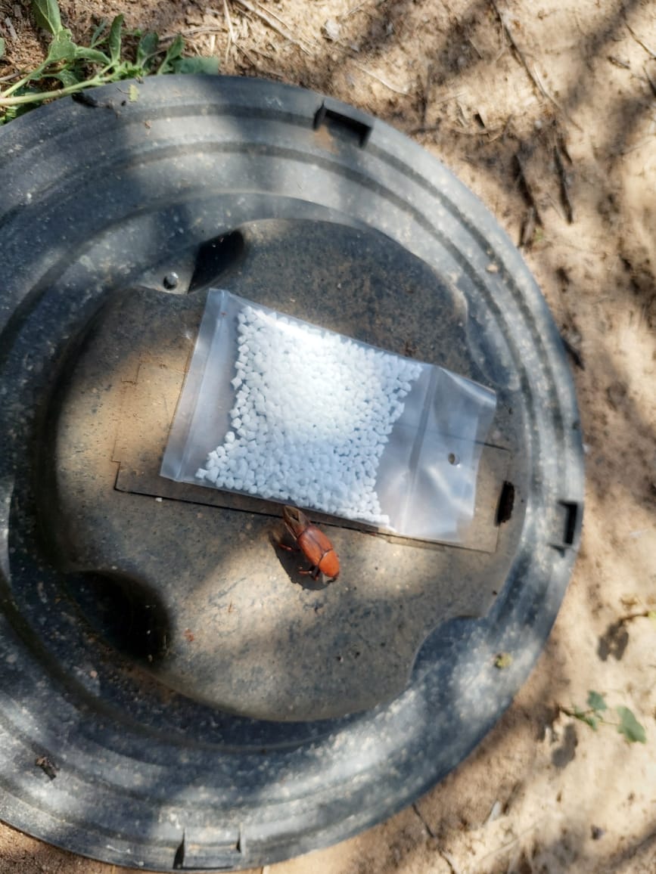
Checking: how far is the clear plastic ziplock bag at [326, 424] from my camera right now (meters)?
roughly 0.381 m
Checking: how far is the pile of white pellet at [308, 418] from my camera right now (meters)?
roughly 0.378 m
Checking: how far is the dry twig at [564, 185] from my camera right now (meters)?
roughly 0.518 m
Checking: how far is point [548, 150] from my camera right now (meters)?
roughly 0.516 m
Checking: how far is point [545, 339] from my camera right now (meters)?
roughly 0.470 m
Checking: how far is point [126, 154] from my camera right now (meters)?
roughly 0.390 m
